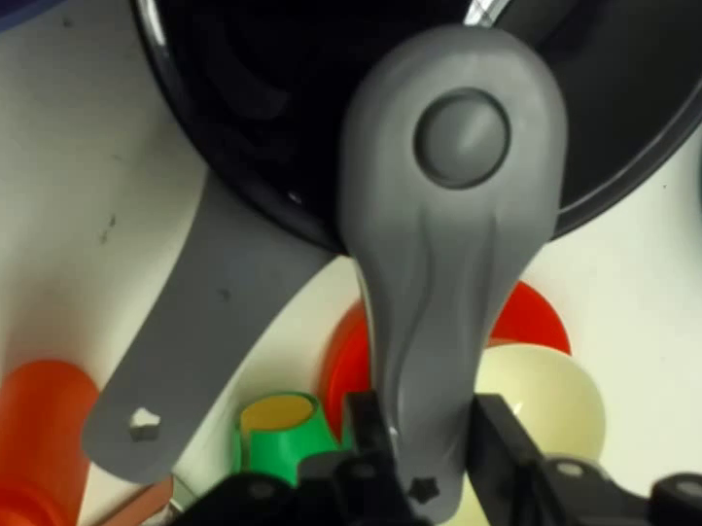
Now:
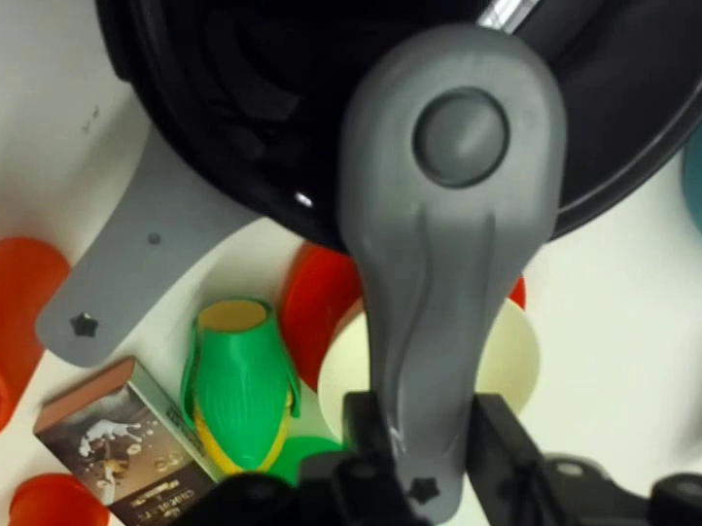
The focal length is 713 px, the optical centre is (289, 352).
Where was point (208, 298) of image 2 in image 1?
[246, 398]
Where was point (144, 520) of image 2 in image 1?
out of view
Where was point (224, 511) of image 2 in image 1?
on the gripper
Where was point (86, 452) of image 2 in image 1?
out of view
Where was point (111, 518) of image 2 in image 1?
out of view
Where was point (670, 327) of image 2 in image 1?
out of view
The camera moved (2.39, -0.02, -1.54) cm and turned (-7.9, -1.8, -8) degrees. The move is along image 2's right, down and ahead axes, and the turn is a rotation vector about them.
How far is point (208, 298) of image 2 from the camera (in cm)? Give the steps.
Same point in image 1: (246, 398)
Lens distortion: small
Corrected for the turn = (246, 398) rotated by (7.9, 1.8, 8) degrees = (269, 295)
Shift in x = 269 - 208 = 61 px
Pixels from centre = 269 - 289 = -20 px
Depth = (focal length · move right - pixels from centre · move ahead) / shift = (713 · 2.39 - (-20) · (-1.54)) / 61 = (1704.07 - 30.8) / 61 = 1673.27 / 61 = 27.4 cm
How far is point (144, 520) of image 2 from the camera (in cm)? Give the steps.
Same point in image 1: out of view, so can't triangulate
Depth by eye ≈ 31.5 cm
